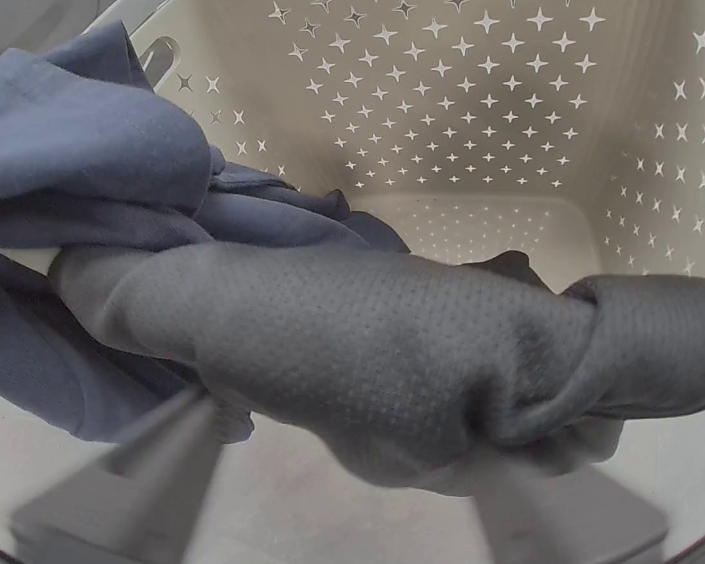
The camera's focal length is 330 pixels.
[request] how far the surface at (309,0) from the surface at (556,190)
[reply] Close to 13.0 in.
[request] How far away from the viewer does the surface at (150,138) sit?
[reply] Its depth is about 3.1 in.
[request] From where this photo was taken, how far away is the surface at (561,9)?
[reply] 6.2 in, roughly.
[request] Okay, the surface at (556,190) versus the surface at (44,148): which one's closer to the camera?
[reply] The surface at (44,148).
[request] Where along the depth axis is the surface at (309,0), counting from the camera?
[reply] Roughly 7.6 in from the viewpoint.
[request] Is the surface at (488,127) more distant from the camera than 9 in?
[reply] yes
